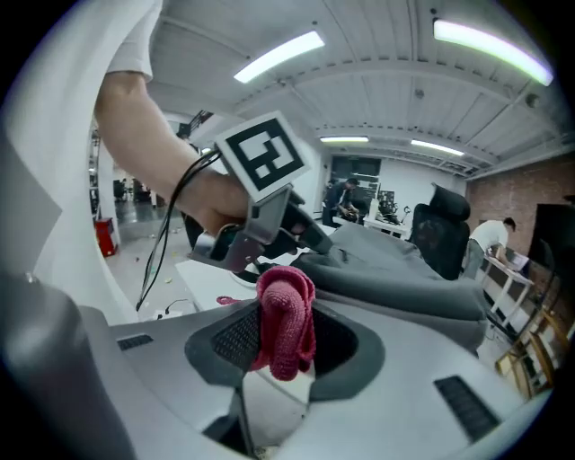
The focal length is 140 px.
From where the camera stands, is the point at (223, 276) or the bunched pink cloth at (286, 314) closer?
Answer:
bunched pink cloth at (286, 314)
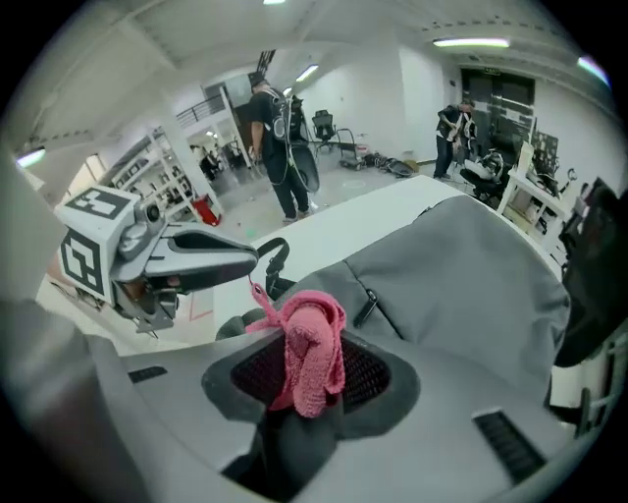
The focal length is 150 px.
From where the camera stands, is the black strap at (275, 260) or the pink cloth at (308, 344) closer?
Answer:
pink cloth
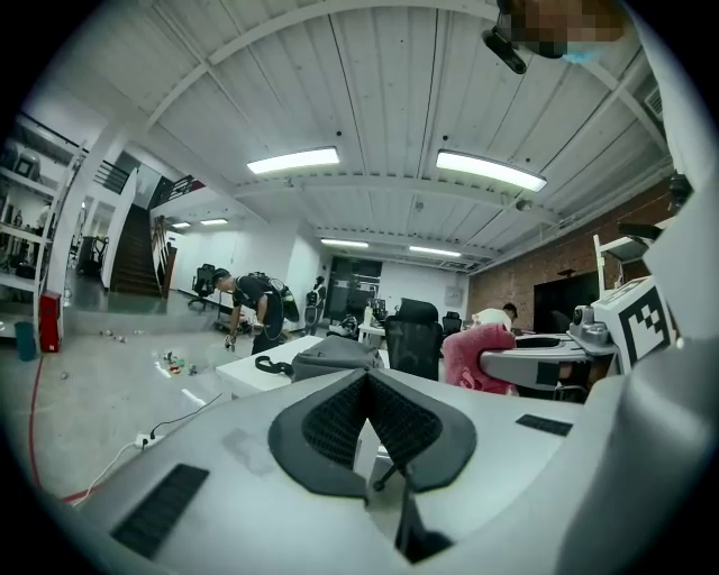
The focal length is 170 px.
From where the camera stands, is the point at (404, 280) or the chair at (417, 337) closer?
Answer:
chair at (417, 337)
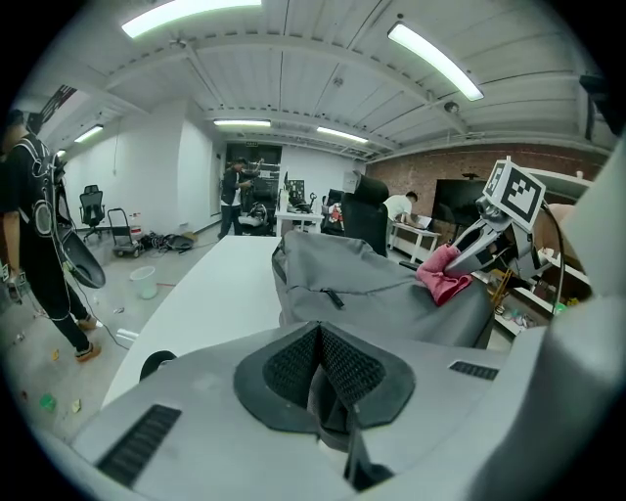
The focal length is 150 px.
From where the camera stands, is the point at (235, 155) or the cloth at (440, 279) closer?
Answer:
cloth at (440, 279)
